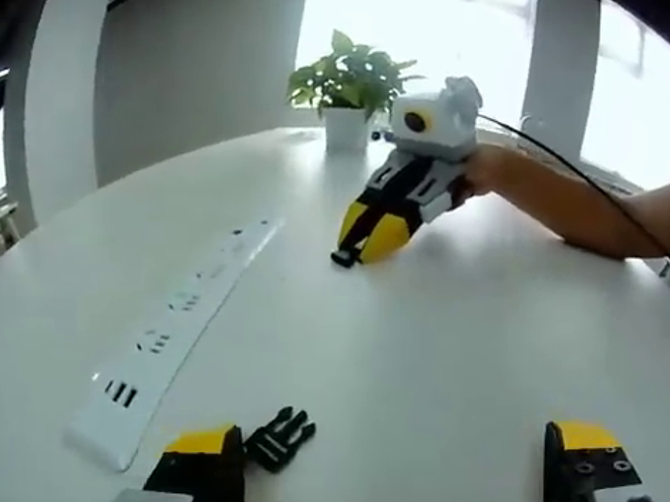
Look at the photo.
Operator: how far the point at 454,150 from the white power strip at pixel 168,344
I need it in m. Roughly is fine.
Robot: Roughly 0.28 m in a straight line.
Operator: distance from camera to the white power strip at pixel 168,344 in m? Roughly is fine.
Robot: The camera is 0.17 m from the white power strip at pixel 168,344.
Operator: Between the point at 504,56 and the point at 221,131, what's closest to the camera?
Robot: The point at 504,56, I think.
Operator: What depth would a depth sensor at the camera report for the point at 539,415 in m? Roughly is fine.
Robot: Maybe 0.12 m.
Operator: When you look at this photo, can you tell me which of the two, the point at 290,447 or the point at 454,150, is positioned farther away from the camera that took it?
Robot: That would be the point at 454,150.
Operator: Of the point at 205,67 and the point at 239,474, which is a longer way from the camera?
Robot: The point at 205,67, I'd say.
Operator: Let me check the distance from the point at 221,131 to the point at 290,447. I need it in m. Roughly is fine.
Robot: Just about 2.55 m.
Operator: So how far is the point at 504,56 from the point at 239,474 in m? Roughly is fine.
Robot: Looks like 2.57 m.
